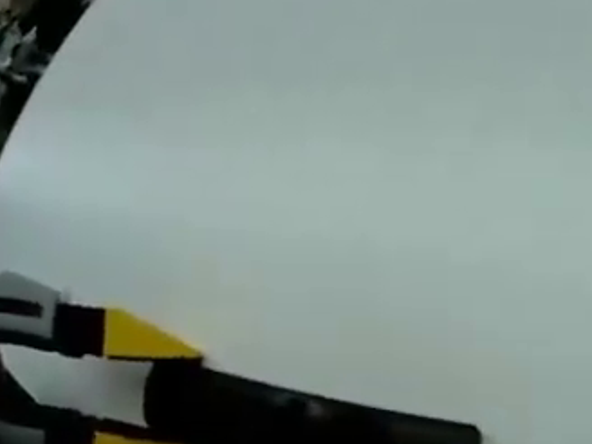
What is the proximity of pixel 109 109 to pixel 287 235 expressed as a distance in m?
0.274

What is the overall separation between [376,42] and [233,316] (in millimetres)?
168

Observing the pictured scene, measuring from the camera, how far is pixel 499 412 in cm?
10.7

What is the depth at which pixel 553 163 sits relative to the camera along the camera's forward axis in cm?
13.0

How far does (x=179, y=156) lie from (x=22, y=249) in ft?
0.851

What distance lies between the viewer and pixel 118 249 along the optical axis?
0.240 metres

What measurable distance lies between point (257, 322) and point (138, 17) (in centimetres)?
46.0

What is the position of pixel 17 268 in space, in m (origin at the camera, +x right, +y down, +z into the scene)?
(-0.312, 0.033, 0.343)

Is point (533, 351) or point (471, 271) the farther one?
point (471, 271)

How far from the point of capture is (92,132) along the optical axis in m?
0.338

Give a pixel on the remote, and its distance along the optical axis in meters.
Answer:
[316, 437], 0.121 meters

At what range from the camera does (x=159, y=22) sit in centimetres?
37.2

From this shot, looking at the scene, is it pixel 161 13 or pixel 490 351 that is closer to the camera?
pixel 490 351

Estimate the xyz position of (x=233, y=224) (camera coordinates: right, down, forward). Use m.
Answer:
(-0.032, 0.001, 0.195)

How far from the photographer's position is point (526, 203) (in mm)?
130

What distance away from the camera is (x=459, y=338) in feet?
0.407

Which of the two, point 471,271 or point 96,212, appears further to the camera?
point 96,212

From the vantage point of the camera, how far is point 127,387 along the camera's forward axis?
19.2cm
